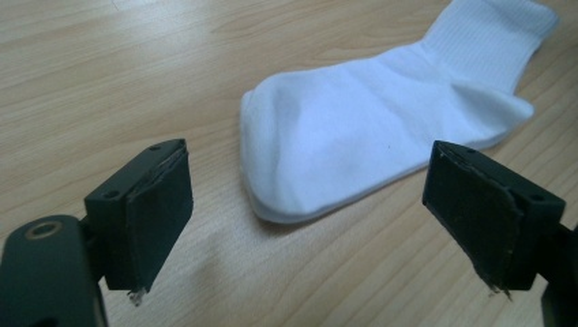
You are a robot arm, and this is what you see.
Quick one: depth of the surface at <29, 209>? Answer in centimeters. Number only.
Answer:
13.7
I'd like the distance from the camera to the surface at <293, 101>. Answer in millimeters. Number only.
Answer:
176
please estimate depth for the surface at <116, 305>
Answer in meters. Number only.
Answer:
0.124
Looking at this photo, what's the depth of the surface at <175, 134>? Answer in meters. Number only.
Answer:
0.165
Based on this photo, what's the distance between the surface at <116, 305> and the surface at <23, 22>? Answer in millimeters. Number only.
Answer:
188
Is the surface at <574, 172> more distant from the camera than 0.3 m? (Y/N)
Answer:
N
